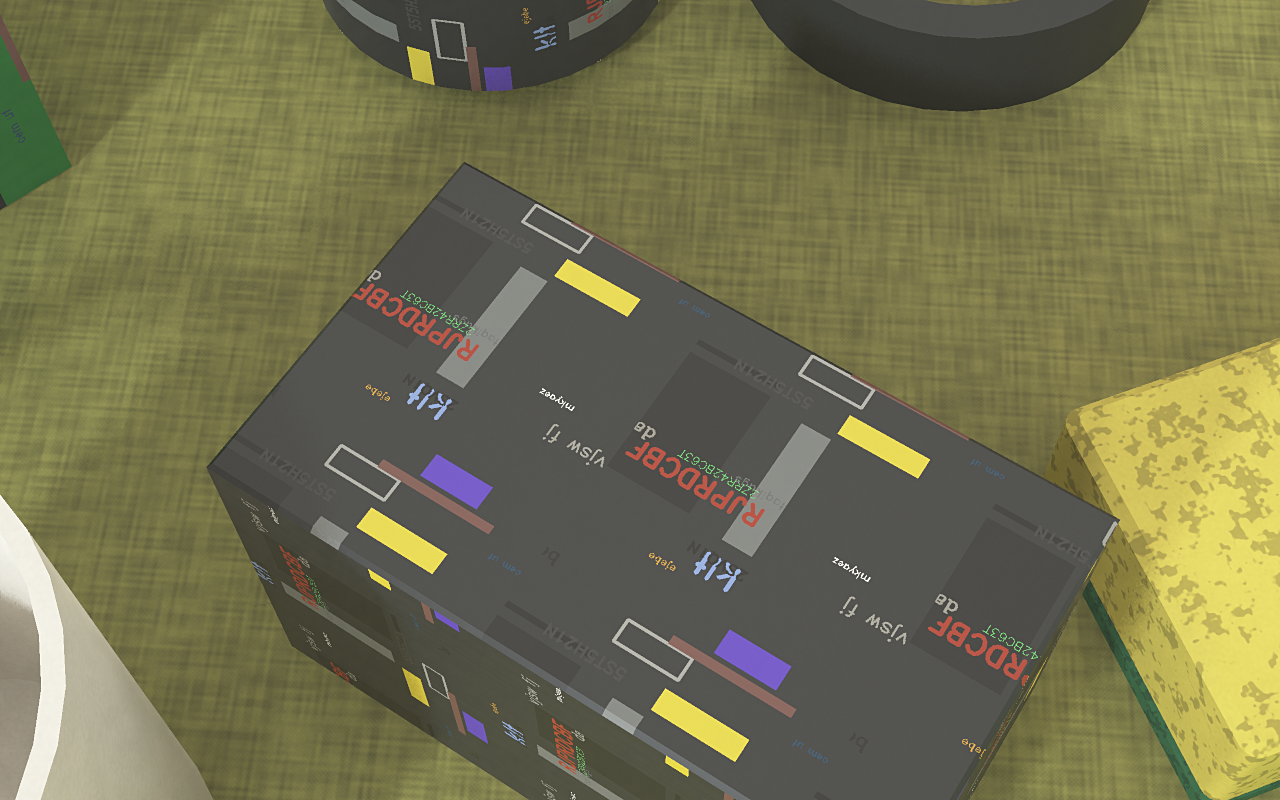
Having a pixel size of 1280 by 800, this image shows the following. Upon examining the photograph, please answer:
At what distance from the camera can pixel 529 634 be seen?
26.4 cm

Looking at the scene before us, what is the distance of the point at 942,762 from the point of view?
0.835 feet

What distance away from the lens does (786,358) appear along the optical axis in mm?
284

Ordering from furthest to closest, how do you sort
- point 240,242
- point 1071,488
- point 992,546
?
point 240,242, point 1071,488, point 992,546

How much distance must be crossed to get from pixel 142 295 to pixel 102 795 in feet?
0.500

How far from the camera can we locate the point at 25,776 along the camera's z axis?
0.228 metres

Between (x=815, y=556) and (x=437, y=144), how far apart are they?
0.530 feet

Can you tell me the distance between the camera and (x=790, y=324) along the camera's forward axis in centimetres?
37.4

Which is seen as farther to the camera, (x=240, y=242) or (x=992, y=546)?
(x=240, y=242)

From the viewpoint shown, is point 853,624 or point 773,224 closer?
point 853,624

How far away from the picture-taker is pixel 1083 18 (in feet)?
1.246

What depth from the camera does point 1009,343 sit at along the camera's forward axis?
0.371 metres

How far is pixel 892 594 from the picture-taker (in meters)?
0.266

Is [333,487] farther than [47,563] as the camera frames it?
Yes

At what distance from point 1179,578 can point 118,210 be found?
0.725 feet

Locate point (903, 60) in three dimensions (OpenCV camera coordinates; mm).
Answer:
(54, -69, 386)

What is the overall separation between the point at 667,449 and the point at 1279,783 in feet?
0.425

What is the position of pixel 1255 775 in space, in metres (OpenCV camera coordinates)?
(0.101, 0.061, 0.309)

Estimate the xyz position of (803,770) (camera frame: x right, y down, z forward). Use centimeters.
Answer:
(2.2, 5.0, 25.4)

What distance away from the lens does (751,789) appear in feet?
0.831

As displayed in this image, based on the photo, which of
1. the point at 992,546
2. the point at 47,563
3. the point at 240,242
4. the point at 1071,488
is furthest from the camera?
the point at 240,242

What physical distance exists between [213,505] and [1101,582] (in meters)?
0.164

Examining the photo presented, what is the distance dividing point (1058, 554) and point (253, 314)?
0.178 m
